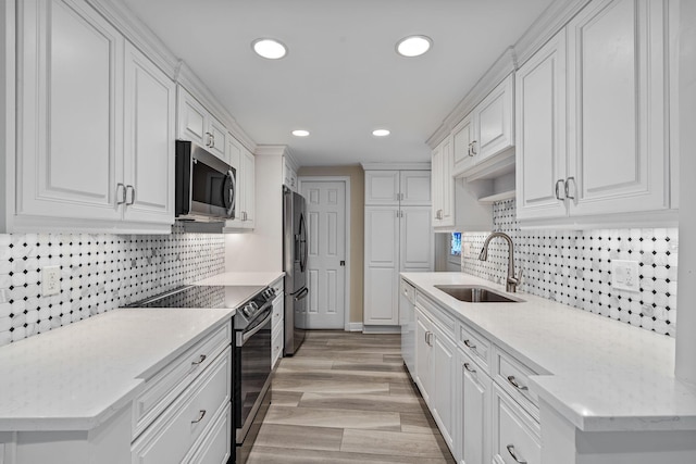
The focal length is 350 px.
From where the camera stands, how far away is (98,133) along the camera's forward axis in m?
1.35

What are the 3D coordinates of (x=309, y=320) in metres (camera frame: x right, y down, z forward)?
(-0.54, 1.22, 4.81)

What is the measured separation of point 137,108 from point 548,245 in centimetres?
230

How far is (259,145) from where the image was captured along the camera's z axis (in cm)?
365

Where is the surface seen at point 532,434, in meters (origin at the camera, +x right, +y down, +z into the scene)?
(0.60, 0.66, 1.13)

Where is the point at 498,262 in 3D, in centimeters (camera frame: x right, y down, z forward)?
(119, 24, 275)

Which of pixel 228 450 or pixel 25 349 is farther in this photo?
pixel 228 450

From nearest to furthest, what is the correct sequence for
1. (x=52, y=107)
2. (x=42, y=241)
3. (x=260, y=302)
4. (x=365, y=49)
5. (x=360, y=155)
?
(x=52, y=107)
(x=42, y=241)
(x=365, y=49)
(x=260, y=302)
(x=360, y=155)

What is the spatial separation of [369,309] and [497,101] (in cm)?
319

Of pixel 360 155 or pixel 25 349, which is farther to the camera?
pixel 360 155

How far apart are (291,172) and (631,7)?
3.60 m

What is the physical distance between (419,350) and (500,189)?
1403mm

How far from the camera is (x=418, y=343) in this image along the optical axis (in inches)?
108

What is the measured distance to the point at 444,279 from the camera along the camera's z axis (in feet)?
9.80

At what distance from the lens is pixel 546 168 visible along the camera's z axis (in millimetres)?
1558

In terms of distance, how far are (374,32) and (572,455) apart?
67.2 inches

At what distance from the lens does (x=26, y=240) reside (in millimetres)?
1341

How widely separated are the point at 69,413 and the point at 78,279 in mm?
1040

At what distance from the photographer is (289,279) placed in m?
3.70

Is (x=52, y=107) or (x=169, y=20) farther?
(x=169, y=20)

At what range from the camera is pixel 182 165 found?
1947 millimetres

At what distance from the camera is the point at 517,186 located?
1.81 meters

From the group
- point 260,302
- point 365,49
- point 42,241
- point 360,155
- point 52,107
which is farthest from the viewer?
point 360,155
